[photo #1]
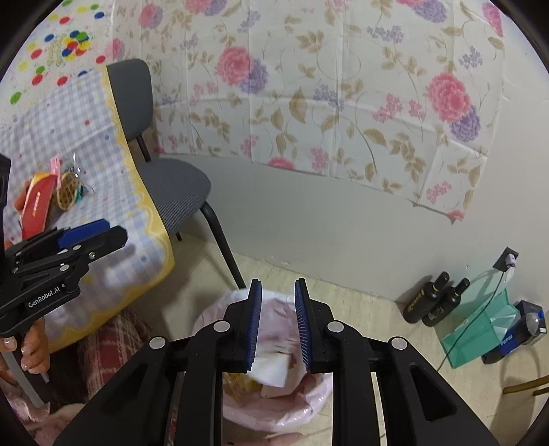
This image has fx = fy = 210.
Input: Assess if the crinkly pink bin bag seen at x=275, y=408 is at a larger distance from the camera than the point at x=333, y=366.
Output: Yes
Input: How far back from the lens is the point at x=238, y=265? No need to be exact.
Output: Roughly 82 cm
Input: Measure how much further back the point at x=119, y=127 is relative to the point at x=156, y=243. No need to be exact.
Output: Roughly 13 cm
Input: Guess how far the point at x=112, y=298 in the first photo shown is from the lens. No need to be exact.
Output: Roughly 24 cm
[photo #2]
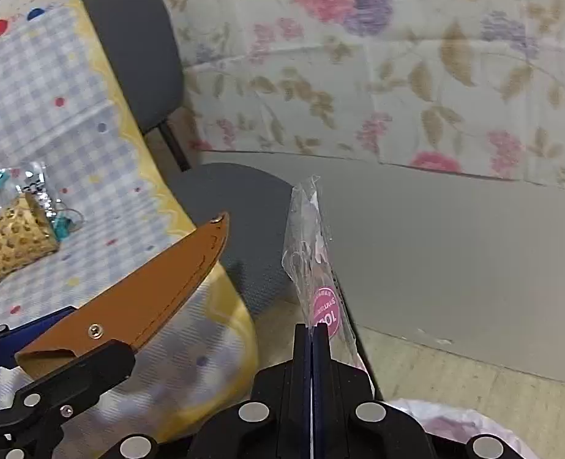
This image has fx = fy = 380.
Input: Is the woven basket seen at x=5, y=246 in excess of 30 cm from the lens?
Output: Yes
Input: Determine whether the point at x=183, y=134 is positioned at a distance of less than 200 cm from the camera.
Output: Yes
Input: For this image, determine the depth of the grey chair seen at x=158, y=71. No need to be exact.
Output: Roughly 54 cm
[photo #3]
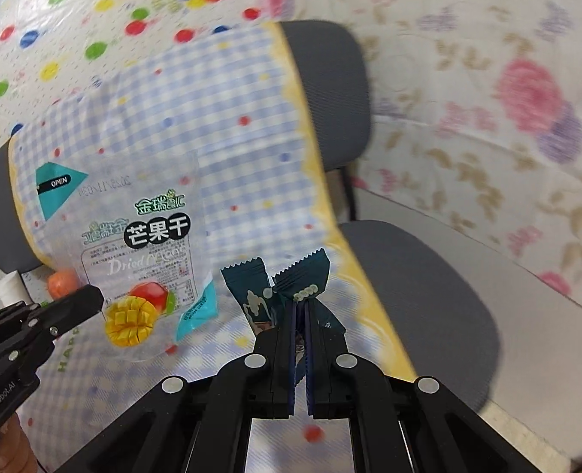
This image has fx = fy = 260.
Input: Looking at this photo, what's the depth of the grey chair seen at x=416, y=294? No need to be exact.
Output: Roughly 27 cm
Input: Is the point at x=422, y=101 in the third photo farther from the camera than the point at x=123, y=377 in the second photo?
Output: Yes
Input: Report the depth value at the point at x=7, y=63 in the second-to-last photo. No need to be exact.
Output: Roughly 44 cm
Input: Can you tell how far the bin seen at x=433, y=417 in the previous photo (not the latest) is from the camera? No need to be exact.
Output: Roughly 34 cm
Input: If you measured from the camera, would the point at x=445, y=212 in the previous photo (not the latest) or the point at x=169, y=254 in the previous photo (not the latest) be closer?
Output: The point at x=169, y=254 in the previous photo (not the latest)
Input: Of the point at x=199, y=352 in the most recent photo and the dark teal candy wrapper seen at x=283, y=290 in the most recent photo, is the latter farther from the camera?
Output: No
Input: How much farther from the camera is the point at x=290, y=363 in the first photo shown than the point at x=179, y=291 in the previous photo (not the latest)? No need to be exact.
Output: 23 cm
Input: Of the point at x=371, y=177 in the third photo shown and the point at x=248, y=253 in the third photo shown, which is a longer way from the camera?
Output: The point at x=371, y=177 in the third photo shown
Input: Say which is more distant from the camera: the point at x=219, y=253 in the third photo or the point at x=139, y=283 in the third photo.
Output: The point at x=219, y=253 in the third photo
